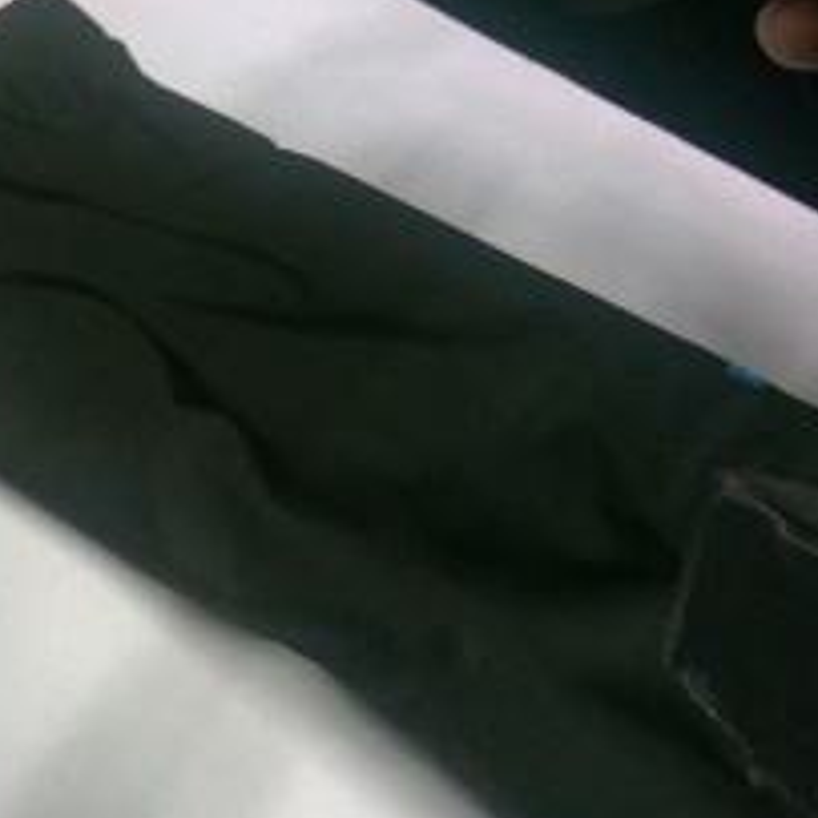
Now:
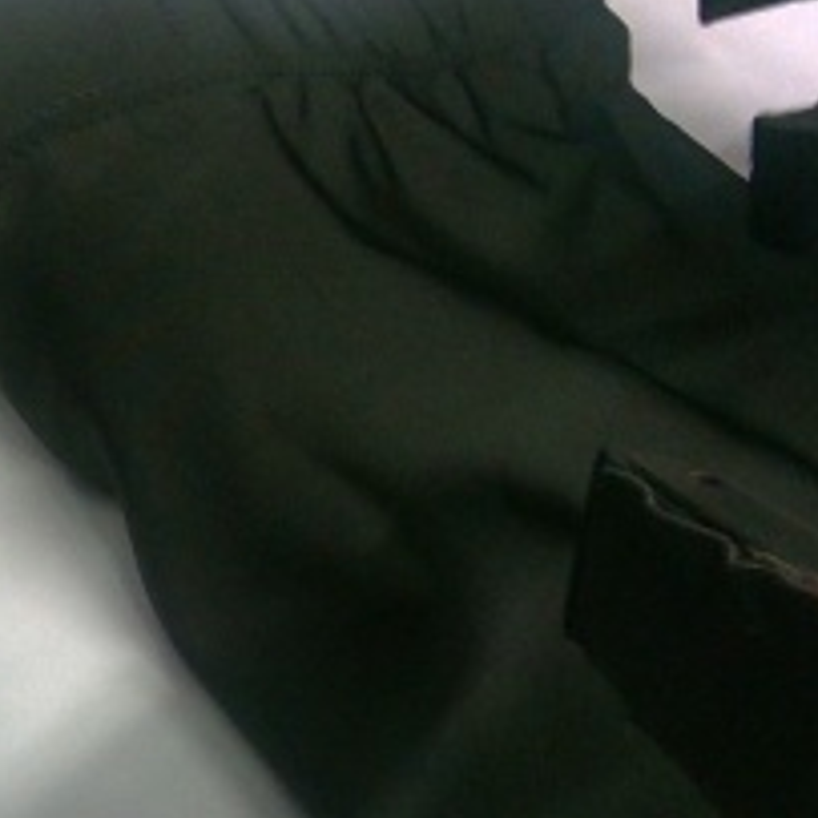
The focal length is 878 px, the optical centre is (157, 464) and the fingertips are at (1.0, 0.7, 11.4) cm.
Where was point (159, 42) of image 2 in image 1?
out of view
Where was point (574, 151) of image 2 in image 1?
[96, 115]
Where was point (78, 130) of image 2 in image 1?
out of view
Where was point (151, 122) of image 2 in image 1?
out of view
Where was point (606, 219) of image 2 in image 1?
[121, 146]
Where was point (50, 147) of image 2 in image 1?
out of view
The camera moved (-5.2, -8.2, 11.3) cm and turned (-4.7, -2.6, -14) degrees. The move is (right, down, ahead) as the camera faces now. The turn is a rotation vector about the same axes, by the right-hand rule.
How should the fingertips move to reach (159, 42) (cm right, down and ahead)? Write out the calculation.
Match in image 1: out of view, so can't triangulate
Estimated depth ≈ 14.9 cm
Right of the camera = (x - centre x) × depth / focal length = (159 - 157) × 14.9 / 878 = 0.0 cm
Down from the camera = (y - centre y) × depth / focal length = (42 - 464) × 14.9 / 878 = -7.2 cm
From the fingertips = (right, down, depth) - fingertips = (0.0, -7.2, 14.9) - (1.0, 0.7, 11.4) = (-1.0, -7.9, 3.5) cm
Would closing now pinch that exact spot? no
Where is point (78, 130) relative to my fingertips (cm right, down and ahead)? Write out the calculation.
Match in image 1: out of view, so can't triangulate
Estimated depth ≈ 13.2 cm
Right of the camera = (x - centre x) × depth / focal length = (78 - 157) × 13.2 / 878 = -1.2 cm
Down from the camera = (y - centre y) × depth / focal length = (130 - 464) × 13.2 / 878 = -5.0 cm
From the fingertips = (right, down, depth) - fingertips = (-1.2, -5.0, 13.2) - (1.0, 0.7, 11.4) = (-2.2, -5.7, 1.8) cm
Would closing now pinch that exact spot? no
